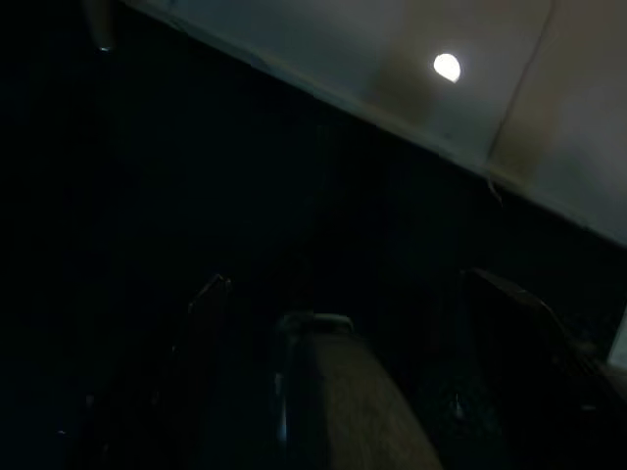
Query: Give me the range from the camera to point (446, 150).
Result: 0.696 m
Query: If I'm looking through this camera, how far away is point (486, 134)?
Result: 0.722 m
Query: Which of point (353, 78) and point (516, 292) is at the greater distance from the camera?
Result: Point (353, 78)
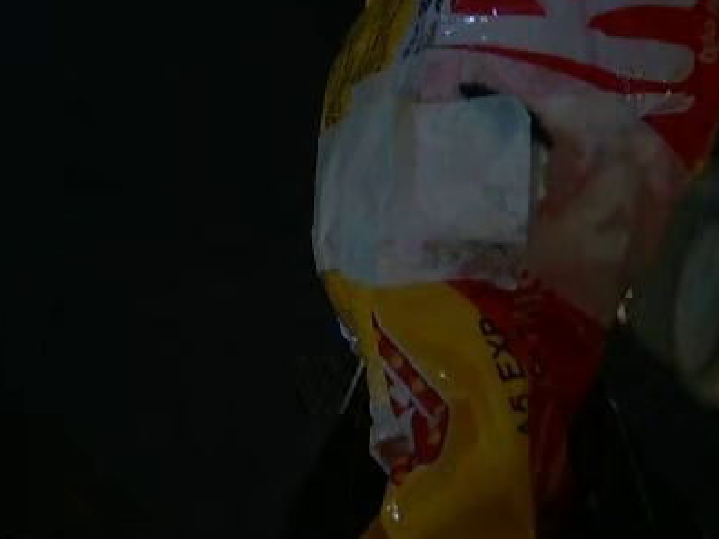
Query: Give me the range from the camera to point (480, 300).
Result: 0.063 m
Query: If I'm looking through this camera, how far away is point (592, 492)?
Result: 0.068 m
